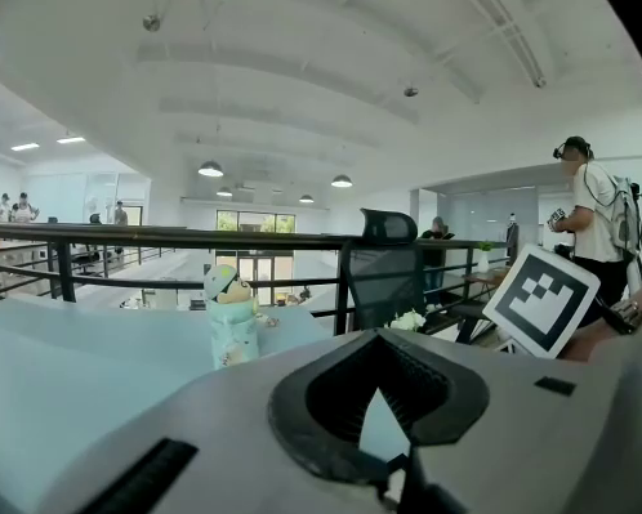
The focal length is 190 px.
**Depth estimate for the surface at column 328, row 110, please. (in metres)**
3.405 metres

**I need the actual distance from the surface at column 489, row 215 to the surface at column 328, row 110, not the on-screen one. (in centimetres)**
429.6 centimetres

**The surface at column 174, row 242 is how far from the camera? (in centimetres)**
69.5 centimetres

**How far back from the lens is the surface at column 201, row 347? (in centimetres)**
41.6 centimetres

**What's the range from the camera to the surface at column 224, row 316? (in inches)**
10.3 inches

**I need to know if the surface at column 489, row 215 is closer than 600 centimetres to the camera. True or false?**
true

